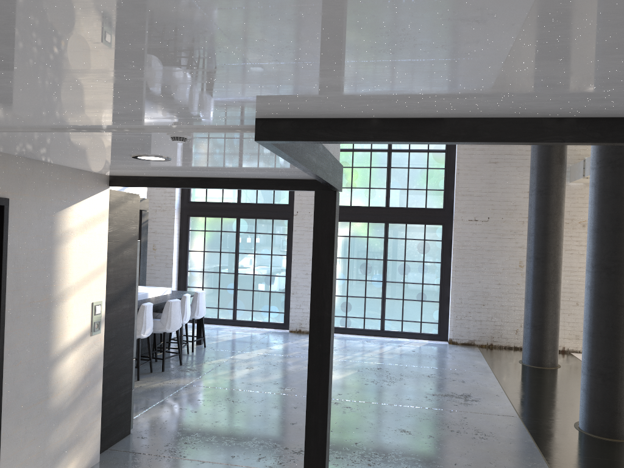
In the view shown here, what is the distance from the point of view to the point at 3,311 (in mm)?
3219

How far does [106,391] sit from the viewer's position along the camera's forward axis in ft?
14.8

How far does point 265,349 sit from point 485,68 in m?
7.92

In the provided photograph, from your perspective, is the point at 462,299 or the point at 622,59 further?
the point at 462,299

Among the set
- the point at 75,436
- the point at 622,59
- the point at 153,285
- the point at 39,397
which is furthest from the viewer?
the point at 153,285

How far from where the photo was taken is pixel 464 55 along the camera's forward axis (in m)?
1.23

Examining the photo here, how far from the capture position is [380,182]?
1052 cm

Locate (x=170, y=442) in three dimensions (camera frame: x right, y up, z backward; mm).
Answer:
(-1248, -1767, -4779)

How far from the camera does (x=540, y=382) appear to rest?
7.40 m

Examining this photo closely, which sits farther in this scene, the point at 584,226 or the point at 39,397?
the point at 584,226

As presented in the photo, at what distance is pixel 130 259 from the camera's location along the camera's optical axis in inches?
189

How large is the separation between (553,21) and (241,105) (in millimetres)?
1032

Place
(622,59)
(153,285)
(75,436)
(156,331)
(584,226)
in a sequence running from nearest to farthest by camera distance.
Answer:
(622,59), (75,436), (156,331), (584,226), (153,285)

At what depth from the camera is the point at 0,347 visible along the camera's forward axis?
10.5 feet

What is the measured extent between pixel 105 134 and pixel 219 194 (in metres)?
8.76

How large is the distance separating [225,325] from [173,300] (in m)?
3.82

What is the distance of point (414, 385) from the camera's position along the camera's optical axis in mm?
6991

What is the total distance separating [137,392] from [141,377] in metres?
0.67

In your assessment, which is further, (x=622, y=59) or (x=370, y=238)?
(x=370, y=238)

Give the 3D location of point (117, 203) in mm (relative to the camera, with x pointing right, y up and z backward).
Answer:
(-1643, 325, -4561)

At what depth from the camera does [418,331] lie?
10.4m

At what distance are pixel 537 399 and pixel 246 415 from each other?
357 cm

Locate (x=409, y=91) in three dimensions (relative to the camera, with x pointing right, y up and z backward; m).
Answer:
(0.28, 0.43, -1.55)
